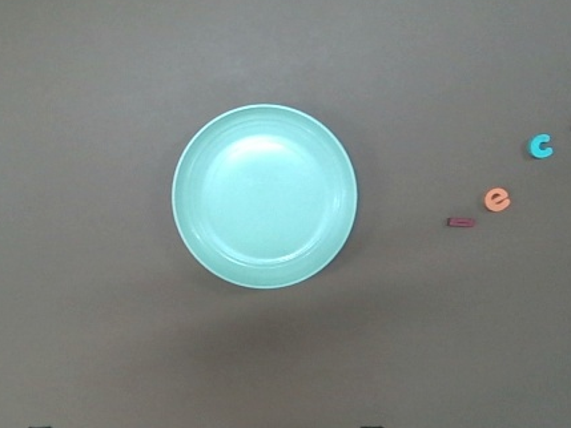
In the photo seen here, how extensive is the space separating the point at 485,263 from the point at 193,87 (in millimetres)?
378

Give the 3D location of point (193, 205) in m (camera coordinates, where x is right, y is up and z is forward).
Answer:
(-0.101, 0.009, 0.562)

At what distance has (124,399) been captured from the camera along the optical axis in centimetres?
59.8

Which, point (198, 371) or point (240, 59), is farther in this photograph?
point (198, 371)

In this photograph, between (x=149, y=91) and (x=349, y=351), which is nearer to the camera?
(x=149, y=91)

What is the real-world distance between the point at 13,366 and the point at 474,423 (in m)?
0.558

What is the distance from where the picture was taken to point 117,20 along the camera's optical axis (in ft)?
1.791

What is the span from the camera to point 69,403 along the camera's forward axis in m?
0.596

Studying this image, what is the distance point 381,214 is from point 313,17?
222mm

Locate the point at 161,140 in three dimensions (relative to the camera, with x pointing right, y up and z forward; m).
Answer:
(-0.137, 0.081, 0.564)

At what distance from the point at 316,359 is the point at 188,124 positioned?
1.005 feet

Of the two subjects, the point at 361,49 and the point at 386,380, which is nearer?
the point at 361,49

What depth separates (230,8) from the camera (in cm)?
55.0

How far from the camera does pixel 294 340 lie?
0.597 metres

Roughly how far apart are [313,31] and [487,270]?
326 millimetres

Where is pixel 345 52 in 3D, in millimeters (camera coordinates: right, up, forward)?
(62, 170, 561)

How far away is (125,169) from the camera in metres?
0.565

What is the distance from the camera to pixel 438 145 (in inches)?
22.72

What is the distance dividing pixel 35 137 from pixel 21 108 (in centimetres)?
3.4

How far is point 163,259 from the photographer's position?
580mm

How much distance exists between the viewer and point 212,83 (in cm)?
55.9
